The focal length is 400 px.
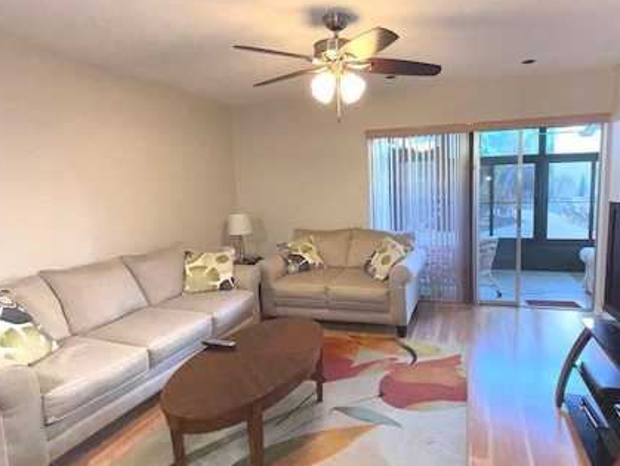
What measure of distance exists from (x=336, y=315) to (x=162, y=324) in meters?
1.57

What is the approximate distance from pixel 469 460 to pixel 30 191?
3299 millimetres

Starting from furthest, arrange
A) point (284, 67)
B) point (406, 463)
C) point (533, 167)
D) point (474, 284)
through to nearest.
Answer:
point (533, 167) → point (474, 284) → point (284, 67) → point (406, 463)

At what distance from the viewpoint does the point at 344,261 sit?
4.42 metres

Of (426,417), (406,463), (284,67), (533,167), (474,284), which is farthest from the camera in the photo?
(533,167)

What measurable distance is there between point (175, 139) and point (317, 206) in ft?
5.71

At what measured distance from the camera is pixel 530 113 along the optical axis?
12.6 ft

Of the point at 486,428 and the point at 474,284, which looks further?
the point at 474,284

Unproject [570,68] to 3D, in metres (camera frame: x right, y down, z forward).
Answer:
(2.52, -1.58, 3.52)

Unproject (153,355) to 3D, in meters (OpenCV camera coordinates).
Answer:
(-0.95, 0.76, 2.64)

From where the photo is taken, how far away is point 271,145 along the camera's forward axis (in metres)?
5.10

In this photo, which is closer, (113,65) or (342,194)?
(113,65)

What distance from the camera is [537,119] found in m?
3.81

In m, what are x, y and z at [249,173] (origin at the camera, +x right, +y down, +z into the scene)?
(-0.74, -0.77, 5.30)

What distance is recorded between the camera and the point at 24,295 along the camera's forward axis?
274cm

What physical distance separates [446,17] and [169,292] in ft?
9.90

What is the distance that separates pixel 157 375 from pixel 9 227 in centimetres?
141

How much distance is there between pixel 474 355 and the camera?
3.08 m

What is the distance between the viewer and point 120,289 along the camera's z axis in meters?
3.24

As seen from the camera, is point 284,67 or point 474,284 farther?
point 474,284

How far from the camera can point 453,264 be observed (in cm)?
435

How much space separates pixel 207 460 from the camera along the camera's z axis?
2.19m

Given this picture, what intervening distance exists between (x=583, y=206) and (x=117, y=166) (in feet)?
18.4
